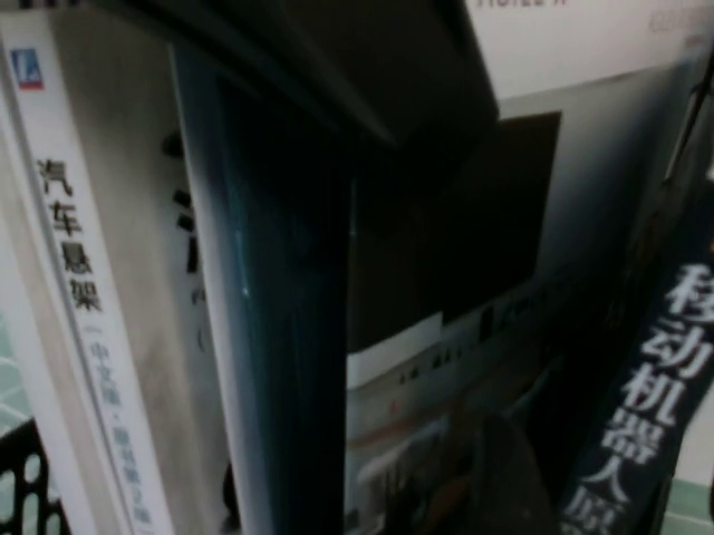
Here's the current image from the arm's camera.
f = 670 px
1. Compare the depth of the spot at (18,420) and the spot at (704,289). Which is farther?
the spot at (18,420)
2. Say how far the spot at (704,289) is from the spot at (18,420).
403 mm
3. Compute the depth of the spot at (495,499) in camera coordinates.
86 mm
